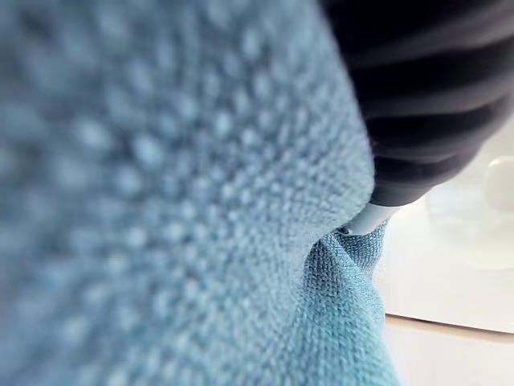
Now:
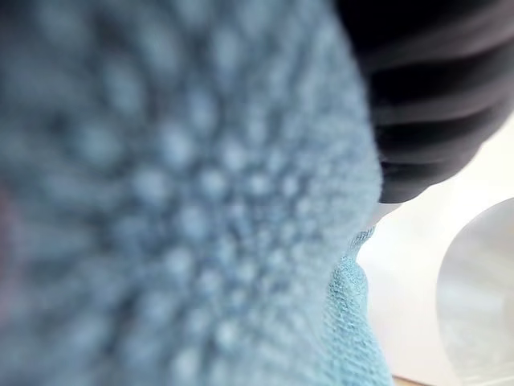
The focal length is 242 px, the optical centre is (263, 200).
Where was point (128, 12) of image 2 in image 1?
out of view
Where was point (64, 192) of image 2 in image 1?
out of view
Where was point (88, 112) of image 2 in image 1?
out of view
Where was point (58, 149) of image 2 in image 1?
out of view
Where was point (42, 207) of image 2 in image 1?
out of view
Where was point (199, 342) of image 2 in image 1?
out of view
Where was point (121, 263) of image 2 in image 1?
out of view
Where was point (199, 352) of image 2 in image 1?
out of view
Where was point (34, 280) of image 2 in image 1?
out of view
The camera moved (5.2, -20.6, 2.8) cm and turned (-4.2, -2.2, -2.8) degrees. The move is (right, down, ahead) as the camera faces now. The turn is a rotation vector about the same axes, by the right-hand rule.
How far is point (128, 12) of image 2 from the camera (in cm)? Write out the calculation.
In image 1: out of view, so can't triangulate
Depth ≈ 3.5 cm
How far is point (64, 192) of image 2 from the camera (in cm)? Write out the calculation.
In image 1: out of view, so can't triangulate
Depth ≈ 3.7 cm
